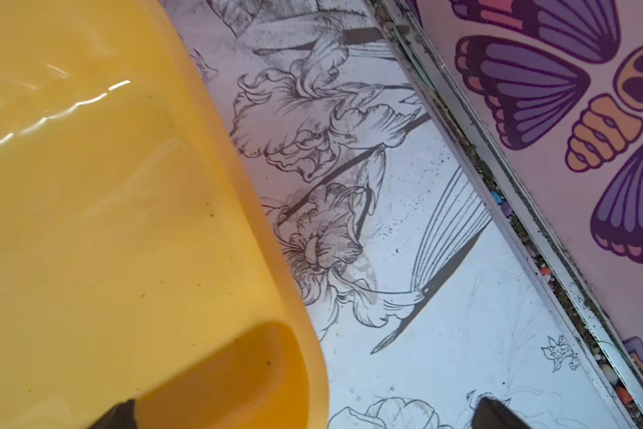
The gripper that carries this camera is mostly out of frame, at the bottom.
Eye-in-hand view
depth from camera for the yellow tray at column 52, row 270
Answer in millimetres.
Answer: 211
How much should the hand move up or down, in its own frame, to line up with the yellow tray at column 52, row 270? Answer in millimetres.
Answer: 30 down
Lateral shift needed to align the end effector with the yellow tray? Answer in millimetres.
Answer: 154 left
